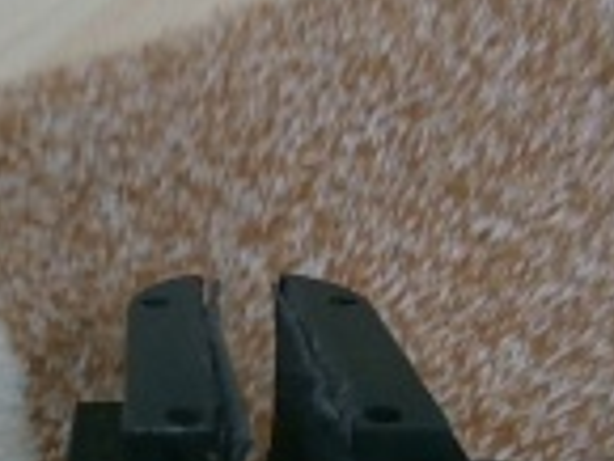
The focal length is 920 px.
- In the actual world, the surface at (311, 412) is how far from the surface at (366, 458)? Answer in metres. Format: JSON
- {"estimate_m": 0.013}
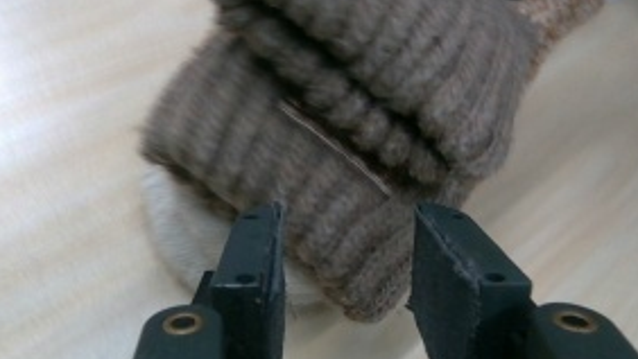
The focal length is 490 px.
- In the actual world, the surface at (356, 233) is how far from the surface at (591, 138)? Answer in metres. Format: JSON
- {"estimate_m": 0.171}
